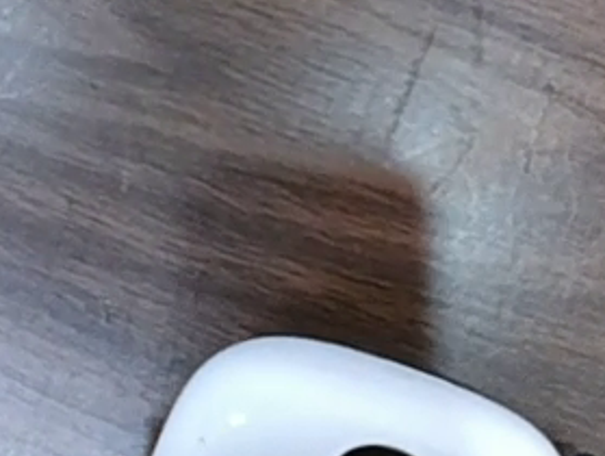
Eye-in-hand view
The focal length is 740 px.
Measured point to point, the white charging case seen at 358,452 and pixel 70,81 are 68 mm apart.
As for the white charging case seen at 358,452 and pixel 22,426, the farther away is pixel 22,426.
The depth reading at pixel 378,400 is 86 mm.
